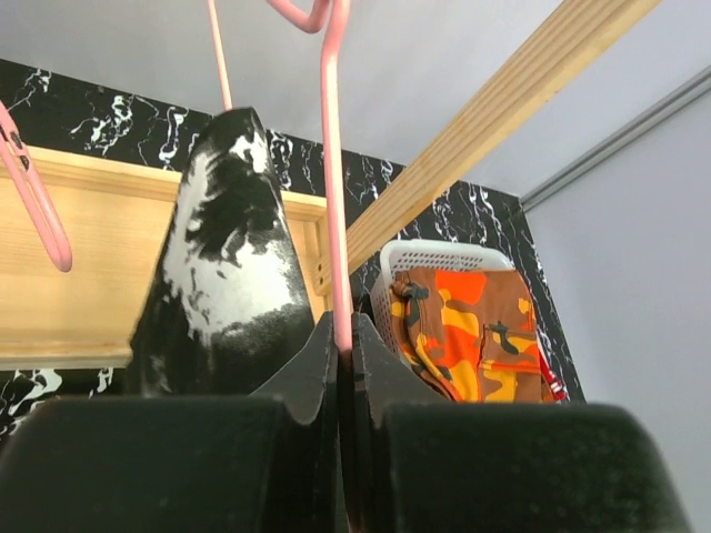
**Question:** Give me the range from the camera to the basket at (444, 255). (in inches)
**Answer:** about 26in

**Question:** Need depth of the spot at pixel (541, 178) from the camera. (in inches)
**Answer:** about 38in

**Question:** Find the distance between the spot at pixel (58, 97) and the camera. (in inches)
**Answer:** about 22in

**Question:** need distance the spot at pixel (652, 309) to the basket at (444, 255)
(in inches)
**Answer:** about 17in

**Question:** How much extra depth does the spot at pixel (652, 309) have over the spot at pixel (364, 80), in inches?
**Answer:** about 5in

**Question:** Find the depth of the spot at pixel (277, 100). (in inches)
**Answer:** about 26in

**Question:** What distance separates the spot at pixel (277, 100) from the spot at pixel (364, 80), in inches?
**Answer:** about 5in

